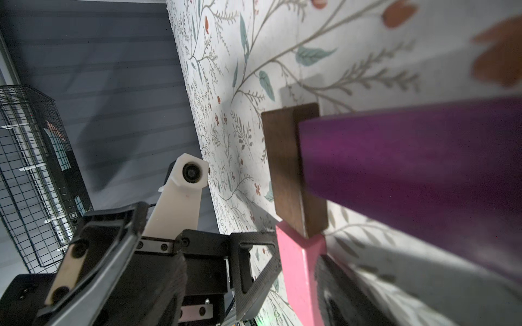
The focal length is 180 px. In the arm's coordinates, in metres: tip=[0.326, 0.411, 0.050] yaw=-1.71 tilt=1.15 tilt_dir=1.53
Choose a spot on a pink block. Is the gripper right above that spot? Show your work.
Pink block: at (300, 251)
Spot straight below the gripper: (312, 236)
Error right in the image ≈ 0.007 m, ignoring height (the point only appears left of the landing spot because of the viewpoint)
Error up in the image ≈ 0.004 m
Image right, in the arm's axes = (cos(yaw), sin(yaw)) = (cos(-1.71), sin(-1.71)) = (-0.139, -0.990)
Image up, in the arm's axes = (-sin(yaw), cos(yaw)) = (0.990, -0.139)
Move = error right × image right + error up × image up = 0.007 × (-0.139, -0.990) + 0.004 × (0.990, -0.139) = (0.003, -0.007) m
Target = tip + move = (0.326, 0.411) + (0.003, -0.007) = (0.329, 0.404) m
Length of the move = √(0.003² + (-0.007)²) = 0.008 m
Lined up (within 0.02 m)? 0.008 < 0.02, so yes
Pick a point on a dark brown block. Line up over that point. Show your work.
Dark brown block: at (301, 208)
Spot straight below the gripper: (312, 236)
Error right in the image ≈ 0.002 m
Error up in the image ≈ 0.030 m
Image right, in the arm's axes = (cos(yaw), sin(yaw)) = (cos(-1.71), sin(-1.71)) = (-0.139, -0.990)
Image up, in the arm's axes = (-sin(yaw), cos(yaw)) = (0.990, -0.139)
Move = error right × image right + error up × image up = 0.002 × (-0.139, -0.990) + 0.030 × (0.990, -0.139) = (0.029, -0.006) m
Target = tip + move = (0.326, 0.411) + (0.029, -0.006) = (0.355, 0.405) m
Length of the move = √(0.029² + (-0.006)²) = 0.030 m
Lined up already (within 0.02 m)? 0.030 ≥ 0.02, so no
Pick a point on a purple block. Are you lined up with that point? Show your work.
Purple block: at (423, 168)
Spot straight below the gripper: (312, 236)
Error right in the image ≈ 0.034 m
Error up in the image ≈ 0.071 m
Image right, in the arm's axes = (cos(yaw), sin(yaw)) = (cos(-1.71), sin(-1.71)) = (-0.139, -0.990)
Image up, in the arm's axes = (-sin(yaw), cos(yaw)) = (0.990, -0.139)
Move = error right × image right + error up × image up = 0.034 × (-0.139, -0.990) + 0.071 × (0.990, -0.139) = (0.066, -0.044) m
Target = tip + move = (0.326, 0.411) + (0.066, -0.044) = (0.392, 0.367) m
Length of the move = √(0.066² + (-0.044)²) = 0.079 m
Lined up (within 0.02 m)? 0.079 ≥ 0.02, so no
